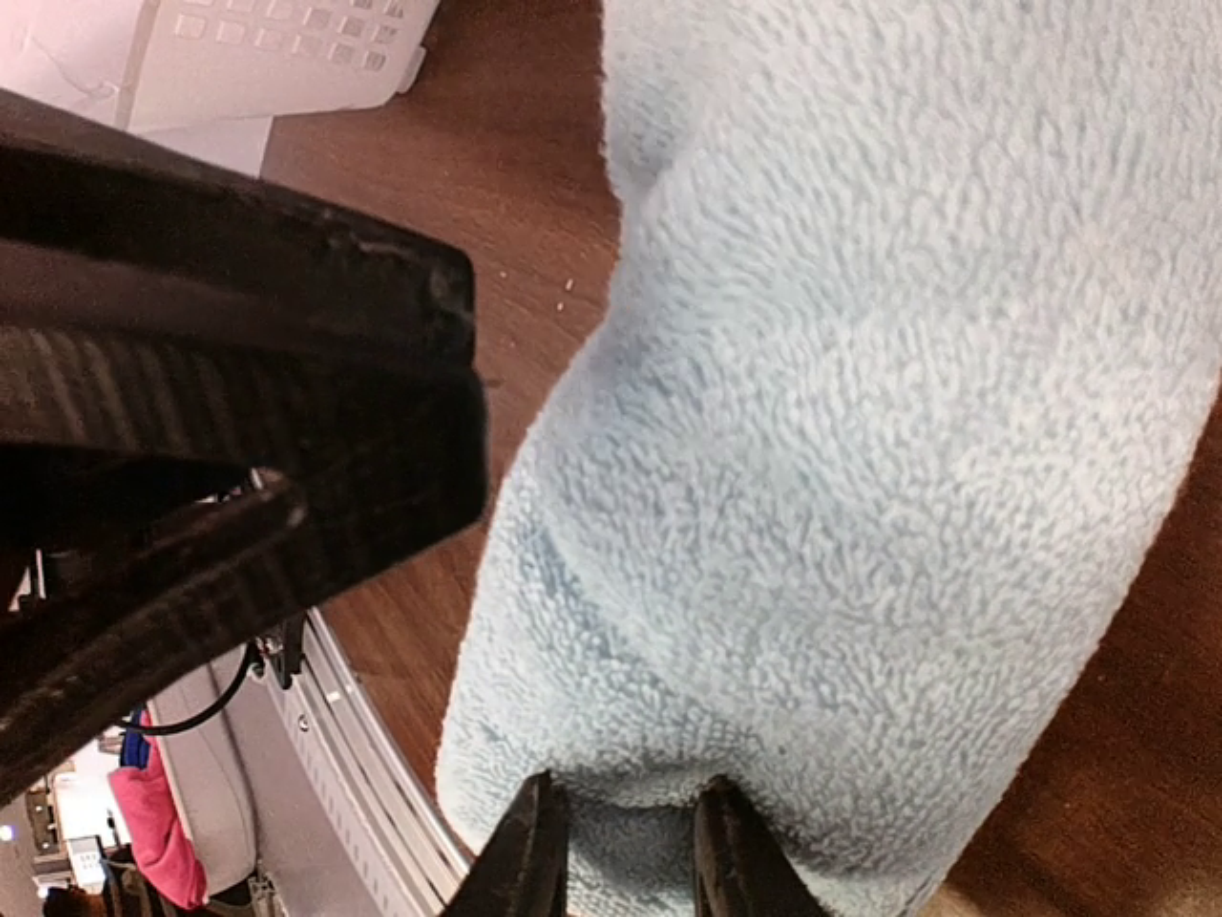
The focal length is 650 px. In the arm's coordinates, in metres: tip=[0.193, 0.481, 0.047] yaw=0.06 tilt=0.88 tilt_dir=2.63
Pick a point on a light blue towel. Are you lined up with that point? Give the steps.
Light blue towel: pixel (837, 497)
Going straight down, the gripper lands at: (631, 801)
Gap right in the picture: about 0.035 m
Gap up in the picture: about 0.049 m
Picture right, in the arm's axes = (cos(yaw), sin(yaw)) = (cos(0.06), sin(0.06)) = (0.998, 0.060)
Picture up, in the arm's axes = (-sin(yaw), cos(yaw)) = (-0.060, 0.998)
Move = gap right * picture right + gap up * picture up = 0.035 * (0.998, 0.060) + 0.049 * (-0.060, 0.998) = (0.032, 0.051) m
Goal = tip + move = (0.193, 0.481) + (0.032, 0.051) = (0.225, 0.532) m
Distance to move = sqrt(0.032^2 + 0.051^2) = 0.060 m
Lined up (within 0.02 m)? 0.060 >= 0.02, so no
